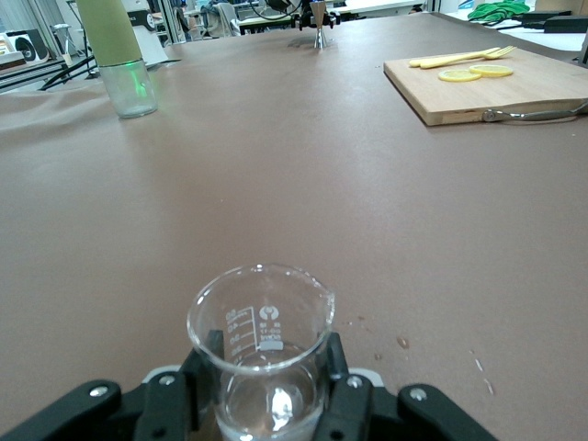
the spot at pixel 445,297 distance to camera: 19cm
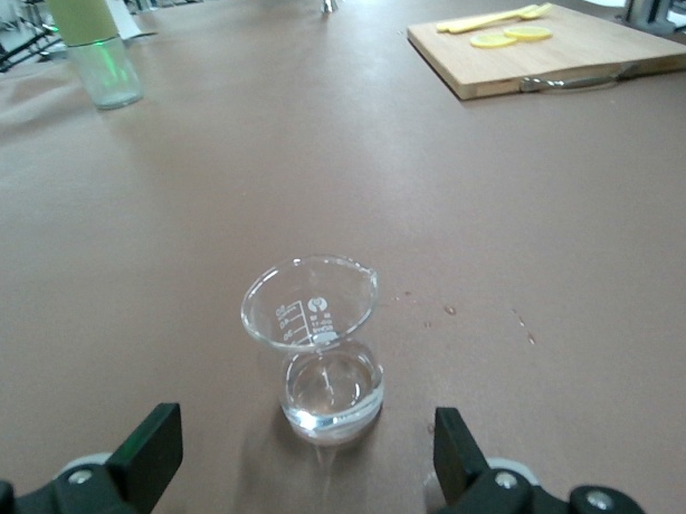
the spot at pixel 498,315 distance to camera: 21cm
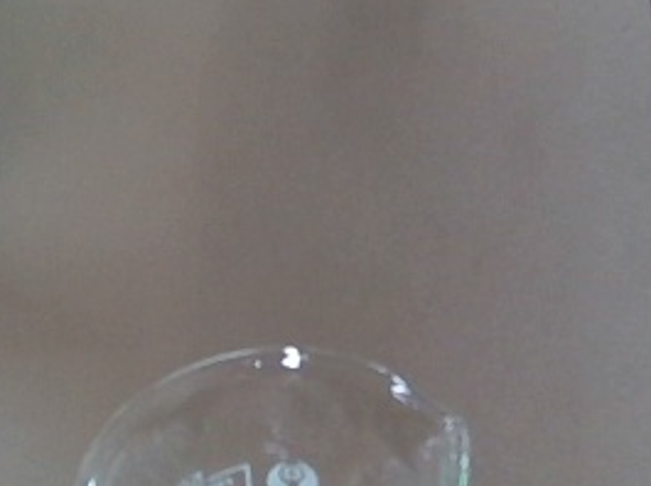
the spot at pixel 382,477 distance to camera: 17cm
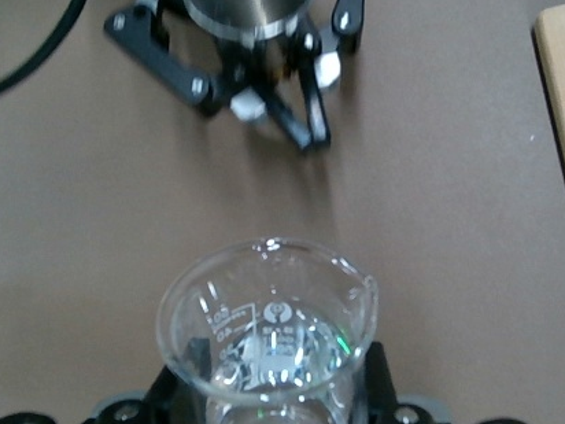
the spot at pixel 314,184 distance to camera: 32cm
